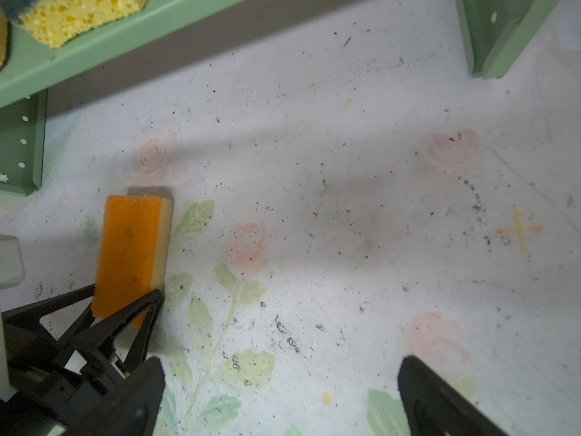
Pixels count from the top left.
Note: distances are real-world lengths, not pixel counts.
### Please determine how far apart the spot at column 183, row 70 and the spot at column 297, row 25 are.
It's about 12.9 centimetres.

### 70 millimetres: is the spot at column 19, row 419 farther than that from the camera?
yes

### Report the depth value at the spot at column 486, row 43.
Around 18.1 centimetres.

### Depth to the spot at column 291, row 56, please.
Close to 23.5 centimetres.

